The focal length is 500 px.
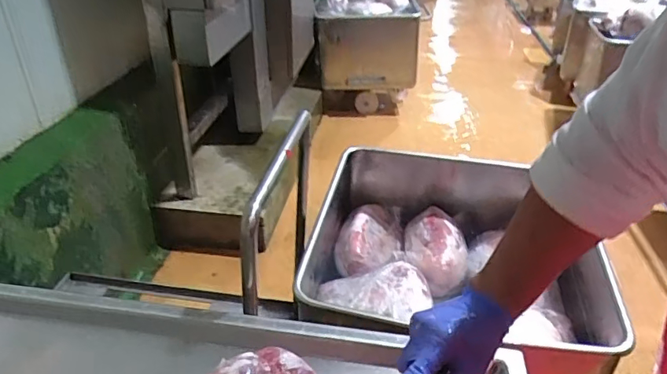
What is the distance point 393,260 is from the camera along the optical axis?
138.6 cm

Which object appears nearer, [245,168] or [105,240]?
[105,240]

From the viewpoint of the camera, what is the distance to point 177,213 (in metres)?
2.103

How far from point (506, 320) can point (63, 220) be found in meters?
1.431

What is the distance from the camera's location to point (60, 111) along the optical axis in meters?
1.612

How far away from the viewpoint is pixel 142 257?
196.8 cm

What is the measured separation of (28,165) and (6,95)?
22.2 centimetres

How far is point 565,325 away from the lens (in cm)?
112.1

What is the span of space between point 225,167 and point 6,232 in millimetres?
1210

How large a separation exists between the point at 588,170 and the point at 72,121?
1580 mm

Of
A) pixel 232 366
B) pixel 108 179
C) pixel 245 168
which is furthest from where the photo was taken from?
pixel 245 168

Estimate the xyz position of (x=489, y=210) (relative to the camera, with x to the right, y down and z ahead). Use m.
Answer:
(0.492, 0.073, 1.584)

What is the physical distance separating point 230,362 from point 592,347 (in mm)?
721

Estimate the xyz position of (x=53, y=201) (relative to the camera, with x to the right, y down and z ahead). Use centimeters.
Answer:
(-83.4, 4.3, 150.0)

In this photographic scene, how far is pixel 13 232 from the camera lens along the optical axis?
4.349ft

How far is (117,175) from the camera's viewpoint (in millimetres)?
1782

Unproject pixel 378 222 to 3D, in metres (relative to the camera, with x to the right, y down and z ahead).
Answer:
(0.135, 0.107, 1.501)

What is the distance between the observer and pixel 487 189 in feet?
4.929

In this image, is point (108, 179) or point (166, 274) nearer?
point (108, 179)

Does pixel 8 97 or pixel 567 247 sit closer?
pixel 567 247

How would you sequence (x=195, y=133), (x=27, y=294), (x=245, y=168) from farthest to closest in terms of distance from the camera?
(x=245, y=168) > (x=195, y=133) > (x=27, y=294)

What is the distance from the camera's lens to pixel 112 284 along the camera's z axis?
4.539 ft

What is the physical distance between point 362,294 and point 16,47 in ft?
3.908
